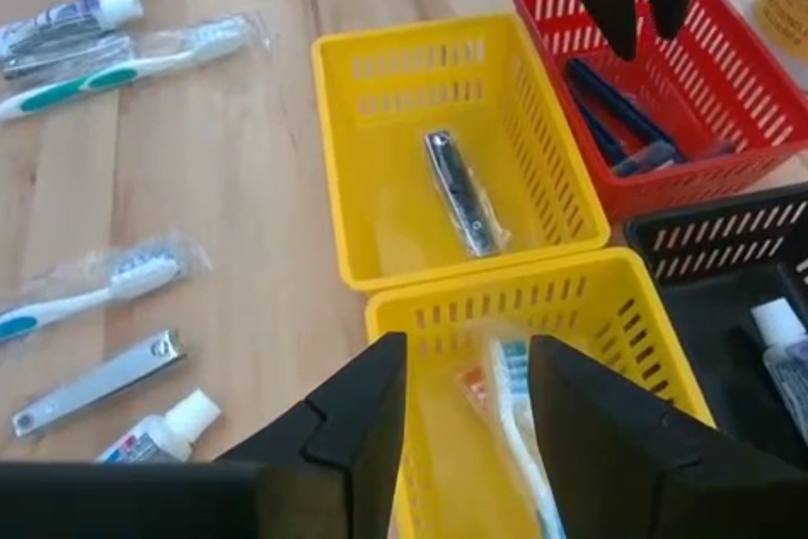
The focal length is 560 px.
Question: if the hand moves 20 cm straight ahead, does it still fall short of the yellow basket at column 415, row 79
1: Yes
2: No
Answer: 1

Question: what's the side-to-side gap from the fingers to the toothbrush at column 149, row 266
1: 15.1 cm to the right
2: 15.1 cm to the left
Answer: 2

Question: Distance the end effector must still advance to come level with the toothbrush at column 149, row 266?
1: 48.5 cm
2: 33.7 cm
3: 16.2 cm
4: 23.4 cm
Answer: 3

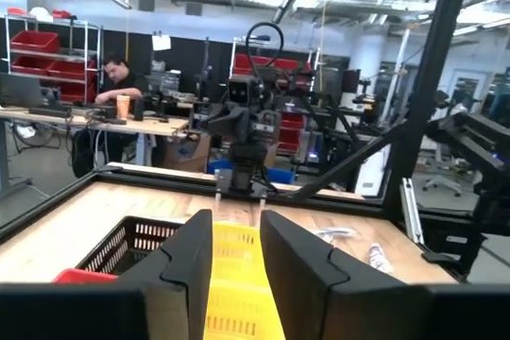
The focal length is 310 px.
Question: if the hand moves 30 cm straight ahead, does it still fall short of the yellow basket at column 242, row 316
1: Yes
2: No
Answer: 2

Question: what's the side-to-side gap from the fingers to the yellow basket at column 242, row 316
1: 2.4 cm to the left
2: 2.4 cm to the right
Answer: 2

